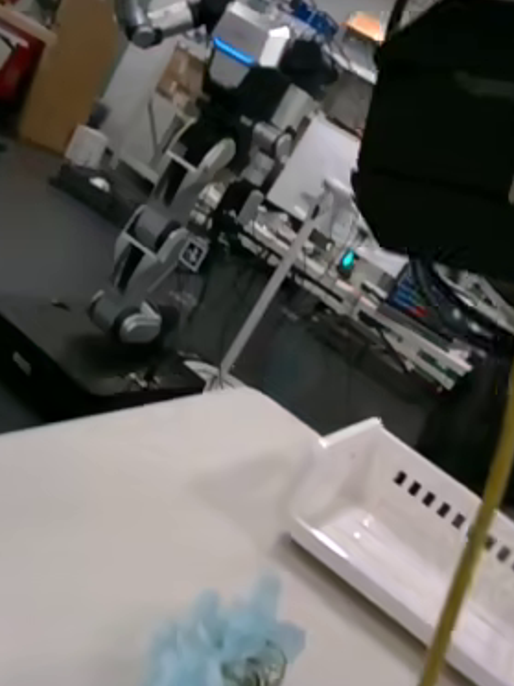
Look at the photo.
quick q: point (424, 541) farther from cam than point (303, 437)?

No.

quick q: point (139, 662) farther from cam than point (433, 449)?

No.

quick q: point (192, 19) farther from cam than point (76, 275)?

No.

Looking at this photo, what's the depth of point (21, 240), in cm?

It's about 381 cm away.

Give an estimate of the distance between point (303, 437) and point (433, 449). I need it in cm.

approx 102 cm

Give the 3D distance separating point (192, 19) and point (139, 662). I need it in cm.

Around 245 cm, point to point.

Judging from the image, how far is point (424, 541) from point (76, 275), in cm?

Around 310 cm, point to point.

